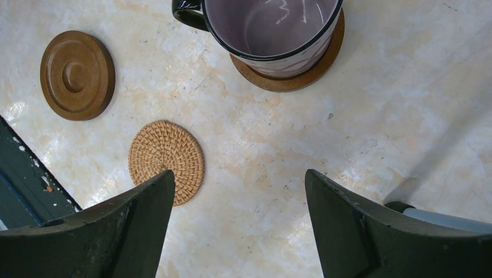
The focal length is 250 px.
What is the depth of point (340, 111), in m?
0.236
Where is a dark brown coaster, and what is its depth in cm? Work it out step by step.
Location: (77, 66)
Edges: (77, 31), (77, 120)
Span in pixels = 120 - 31 = 89 px
Physical span ~ 10.7 cm
Depth = focal length * physical span / span in pixels = 250 * 10.7 / 89 = 30.1 cm
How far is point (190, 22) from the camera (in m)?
0.202
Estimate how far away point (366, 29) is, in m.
0.224
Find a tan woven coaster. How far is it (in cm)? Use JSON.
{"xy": [165, 149], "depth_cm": 28.6}
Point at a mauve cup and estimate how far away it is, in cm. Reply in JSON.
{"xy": [274, 32], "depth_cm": 23.6}
